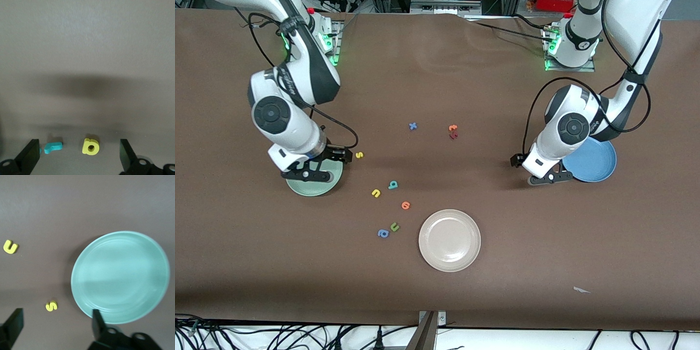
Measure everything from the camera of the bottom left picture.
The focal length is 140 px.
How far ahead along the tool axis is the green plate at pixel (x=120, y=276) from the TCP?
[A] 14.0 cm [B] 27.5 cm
A
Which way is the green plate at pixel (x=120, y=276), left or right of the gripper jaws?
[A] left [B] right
B
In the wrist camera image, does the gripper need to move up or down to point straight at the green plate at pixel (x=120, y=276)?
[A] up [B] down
A
